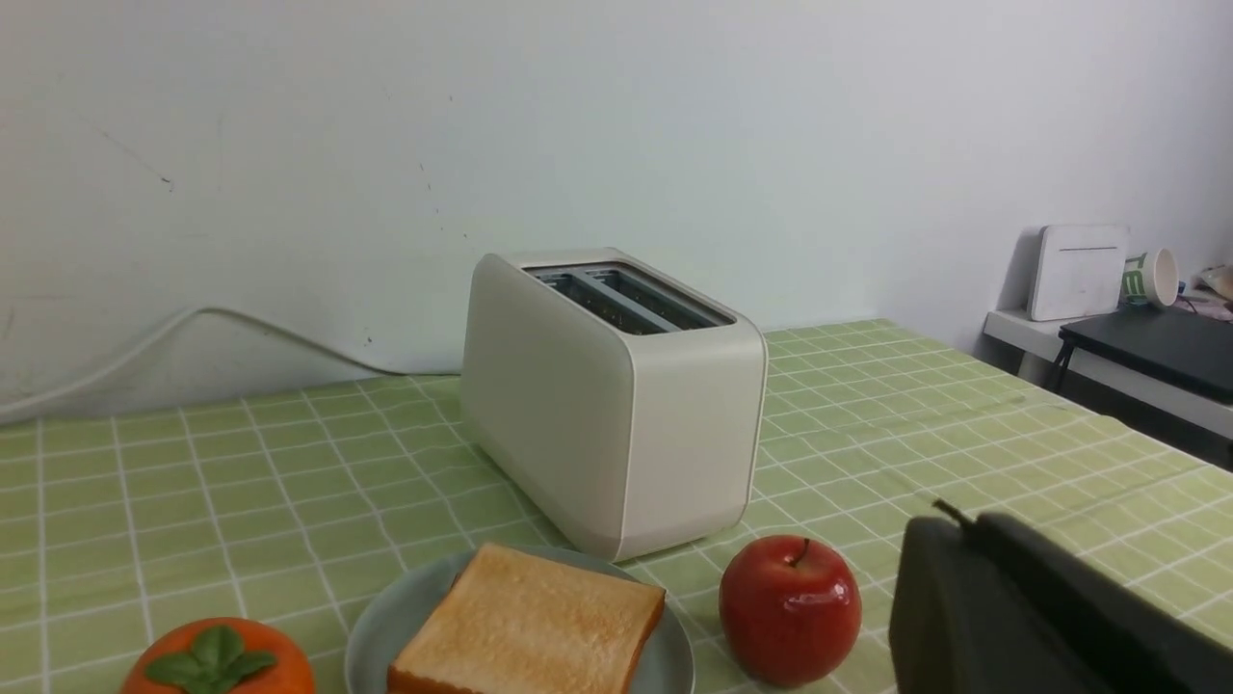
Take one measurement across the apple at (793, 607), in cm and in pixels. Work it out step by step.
Actual size ≈ 7.9 cm
Edge pixels: (723, 628), (859, 589)
Size in the image = sqrt((859 - 723)^2 + (628 - 589)^2) = 141 px
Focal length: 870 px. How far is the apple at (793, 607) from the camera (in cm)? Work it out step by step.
Distance = focal length * actual size / size in the image = 870 * 7.9 / 141 = 48.7 cm
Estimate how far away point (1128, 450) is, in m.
0.89
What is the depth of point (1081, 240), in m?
1.36
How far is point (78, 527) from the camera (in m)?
0.55
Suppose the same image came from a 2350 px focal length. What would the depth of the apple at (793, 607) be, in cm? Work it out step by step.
Distance = focal length * actual size / size in the image = 2350 * 7.9 / 141 = 131.7 cm
